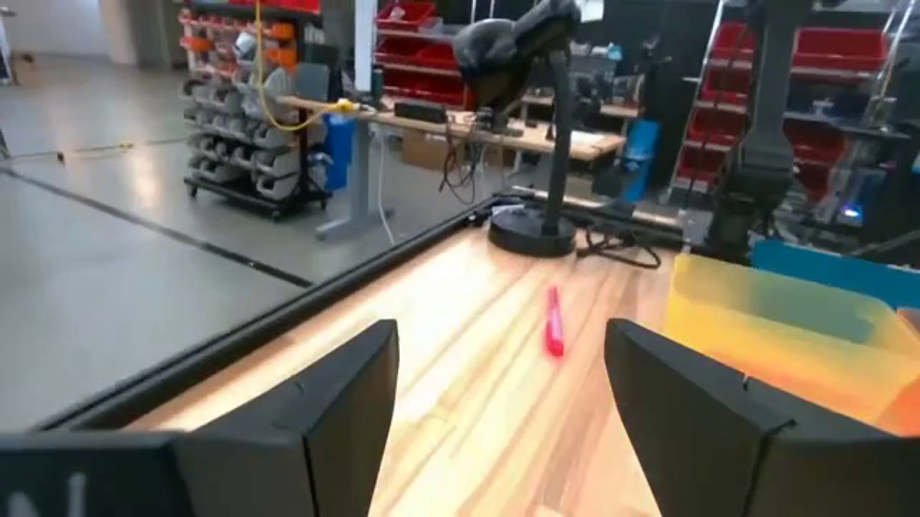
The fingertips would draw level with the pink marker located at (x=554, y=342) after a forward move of 27.7 cm.
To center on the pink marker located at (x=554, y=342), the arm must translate right.
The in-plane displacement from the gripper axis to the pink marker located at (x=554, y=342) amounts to 7.1 cm right and 15.7 cm down.
